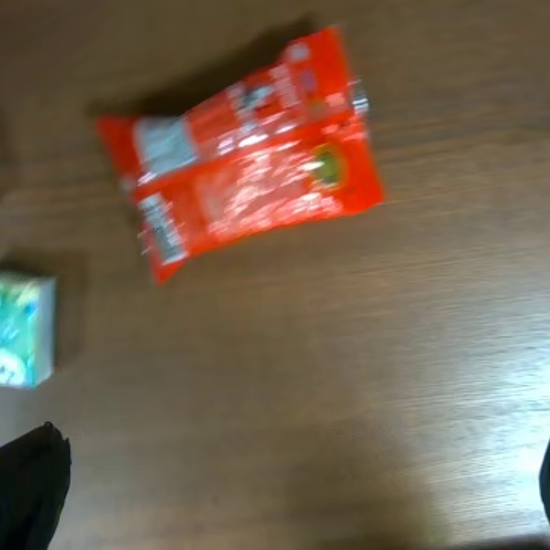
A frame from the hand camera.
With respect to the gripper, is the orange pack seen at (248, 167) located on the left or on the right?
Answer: left
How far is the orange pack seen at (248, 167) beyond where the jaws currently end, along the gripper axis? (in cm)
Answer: approx. 23.0 cm
